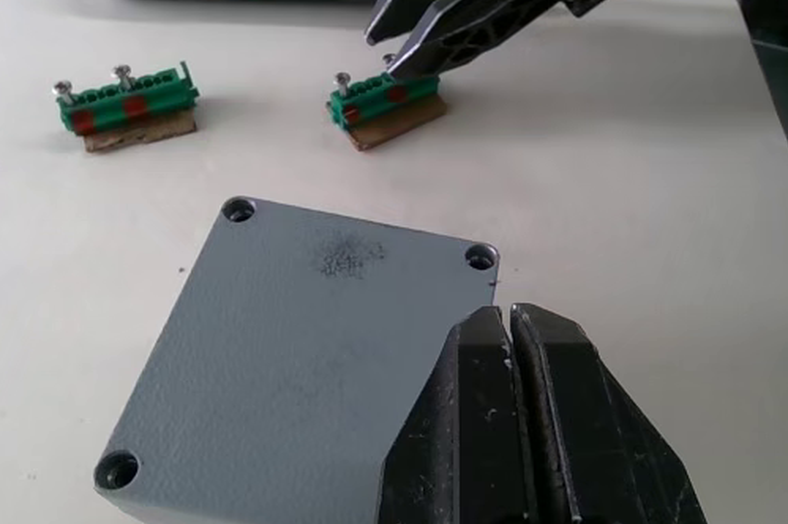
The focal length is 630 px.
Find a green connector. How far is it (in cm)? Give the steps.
Pixel: (150, 97)
Opposite edges: (60, 113), (189, 79)
Size in pixels = sqrt((189 - 60)**2 + (113 - 79)**2) = 133 px
Physical size ~ 4.8 cm
Depth = focal length * physical size / size in pixels = 630 * 4.8 / 133 = 22.7 cm
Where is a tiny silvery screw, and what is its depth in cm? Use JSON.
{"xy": [122, 73], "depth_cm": 22.8}
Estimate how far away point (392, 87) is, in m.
0.244
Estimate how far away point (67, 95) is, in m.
0.225
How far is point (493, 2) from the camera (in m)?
0.214
